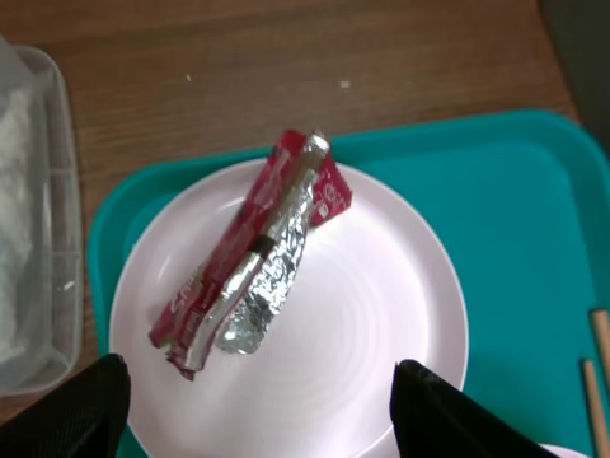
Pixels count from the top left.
left/right + up/down from the gripper's centerline to the plate @ (292, 400)
Give it in centimetres. Just the number. Count left and down as positive. [-1.8, 11.1]
How far is the plate @ (292, 400) beyond where the jaws currently end, along the gripper axis in centimetres? Just the number. 9.2
How far in front of the end effector tip, along its axis, is the teal tray @ (505, 178) in centimetres? Just the number. 16.9
Relative to where the hand is now, is the teal tray @ (505, 178) left or right? right
